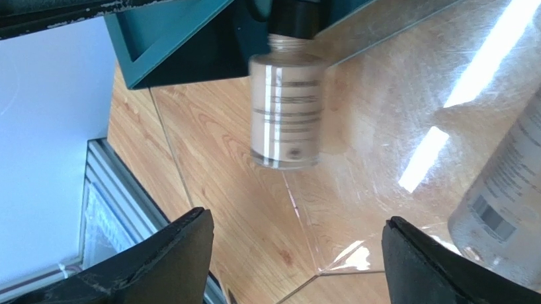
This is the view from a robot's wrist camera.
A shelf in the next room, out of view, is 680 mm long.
<question>Depth reading at pixel 161,73?</question>
<answer>About 21.8 centimeters.</answer>
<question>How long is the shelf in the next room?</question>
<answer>The shelf in the next room is 680 mm long.</answer>
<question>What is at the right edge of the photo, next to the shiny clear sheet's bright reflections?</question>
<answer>A container with printed text and a barcode is next to the reflections.</answer>
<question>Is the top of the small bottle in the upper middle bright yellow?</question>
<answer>No, the top of that bottle is black.</answer>
<question>The point seen at 285,112 is how far from the camera?</question>
<answer>About 22.3 centimeters.</answer>
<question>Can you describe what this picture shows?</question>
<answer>A tilted view past two dark gripper fingers shows a small bottle with a black top near a teal object, a larger container at the right edge, and a wood-patterned surface with bright reflections.</answer>
<question>Is the camera more than 38 centimeters away from pixel 309,67? Yes or no?</question>
<answer>No.</answer>
